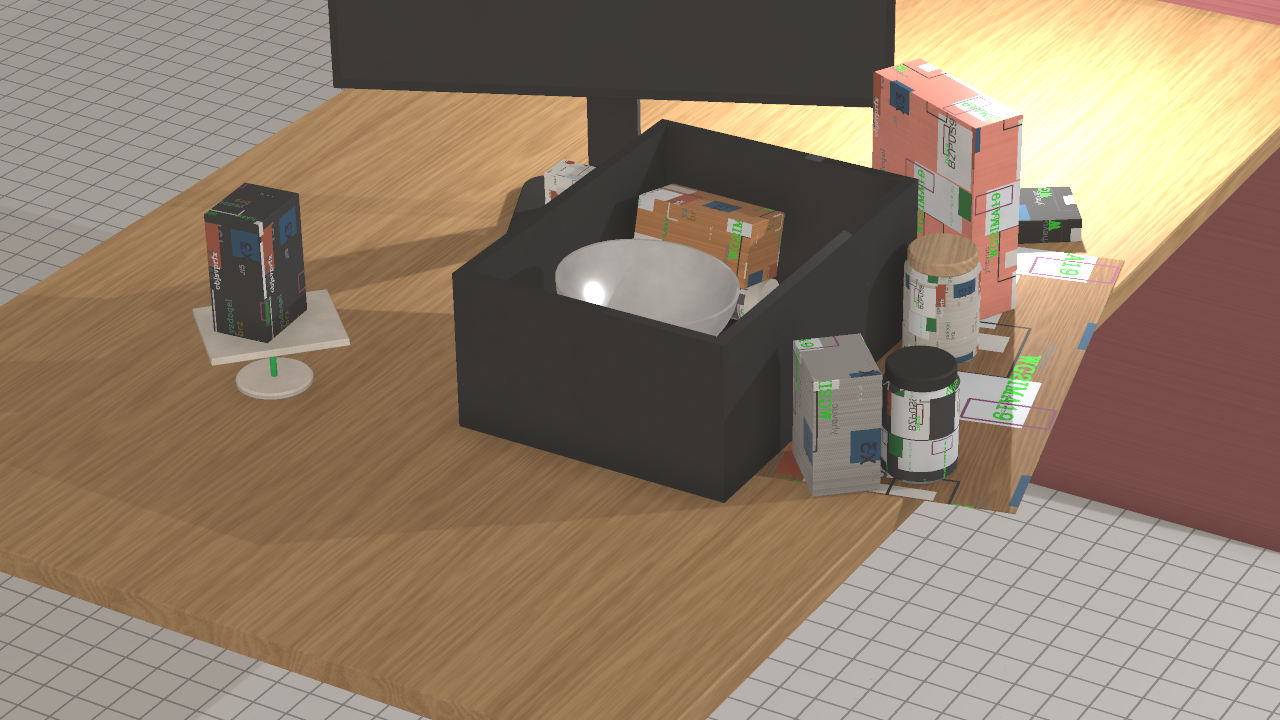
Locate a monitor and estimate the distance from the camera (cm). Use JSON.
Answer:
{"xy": [616, 55], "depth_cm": 370.5}

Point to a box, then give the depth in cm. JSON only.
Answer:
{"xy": [714, 229], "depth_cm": 351.7}

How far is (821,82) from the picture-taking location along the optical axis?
3691 millimetres

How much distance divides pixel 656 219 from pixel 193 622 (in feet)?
2.309

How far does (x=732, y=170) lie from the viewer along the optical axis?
3596 mm

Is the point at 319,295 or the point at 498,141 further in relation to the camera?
the point at 498,141

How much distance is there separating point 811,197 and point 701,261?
7.27 inches

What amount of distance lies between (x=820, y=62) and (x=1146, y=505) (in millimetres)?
1206

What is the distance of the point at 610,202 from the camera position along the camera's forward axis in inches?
139.74

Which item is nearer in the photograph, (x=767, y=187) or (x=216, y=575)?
(x=216, y=575)

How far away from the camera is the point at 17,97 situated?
232.69 inches

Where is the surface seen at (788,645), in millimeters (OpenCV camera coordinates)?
(189, 363, 4402)

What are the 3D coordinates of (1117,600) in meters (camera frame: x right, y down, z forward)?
(0.618, 0.311, 4.481)

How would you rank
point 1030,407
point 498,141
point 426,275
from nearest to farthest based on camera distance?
point 1030,407
point 426,275
point 498,141

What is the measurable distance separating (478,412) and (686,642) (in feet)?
1.396

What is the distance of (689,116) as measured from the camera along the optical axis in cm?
404.0

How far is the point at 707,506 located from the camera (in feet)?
10.749

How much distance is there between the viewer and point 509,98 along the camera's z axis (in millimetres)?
4092

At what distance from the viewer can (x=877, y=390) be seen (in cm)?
324.1
